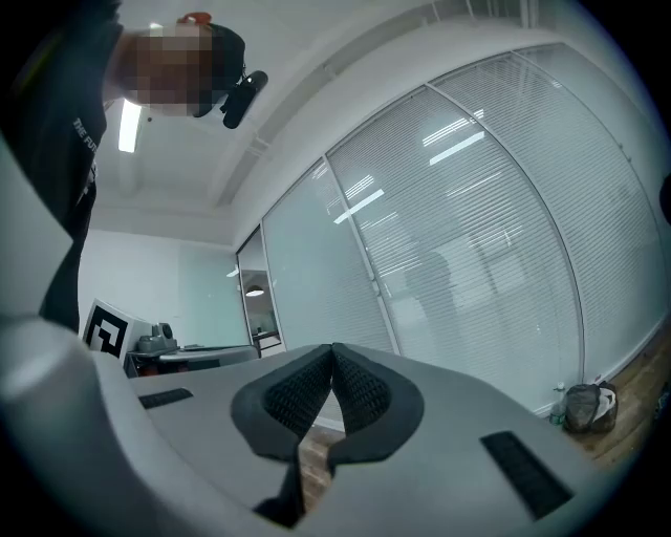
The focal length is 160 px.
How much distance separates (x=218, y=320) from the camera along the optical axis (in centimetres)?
190.0

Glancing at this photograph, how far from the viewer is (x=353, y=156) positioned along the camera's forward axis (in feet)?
3.825

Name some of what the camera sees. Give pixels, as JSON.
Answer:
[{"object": "bag", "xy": [591, 405]}]

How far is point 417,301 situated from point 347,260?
1.801ft

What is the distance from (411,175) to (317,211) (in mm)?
809

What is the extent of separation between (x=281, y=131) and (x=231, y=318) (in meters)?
2.879

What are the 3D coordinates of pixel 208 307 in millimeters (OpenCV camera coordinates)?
(-1812, 600, 1860)

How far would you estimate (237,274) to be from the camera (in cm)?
233.5

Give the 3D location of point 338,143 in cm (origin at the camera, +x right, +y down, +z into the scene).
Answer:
(2.3, -114.5, 126.7)

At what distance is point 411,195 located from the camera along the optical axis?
2.952ft

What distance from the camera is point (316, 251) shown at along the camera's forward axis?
1332 mm

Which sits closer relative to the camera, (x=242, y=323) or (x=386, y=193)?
(x=386, y=193)

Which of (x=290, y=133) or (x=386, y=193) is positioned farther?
(x=290, y=133)

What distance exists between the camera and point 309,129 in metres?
1.519

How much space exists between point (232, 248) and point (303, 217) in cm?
176.0

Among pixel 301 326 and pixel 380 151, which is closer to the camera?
pixel 380 151

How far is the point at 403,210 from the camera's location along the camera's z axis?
93.3 cm

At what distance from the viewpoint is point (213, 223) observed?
7.879 ft
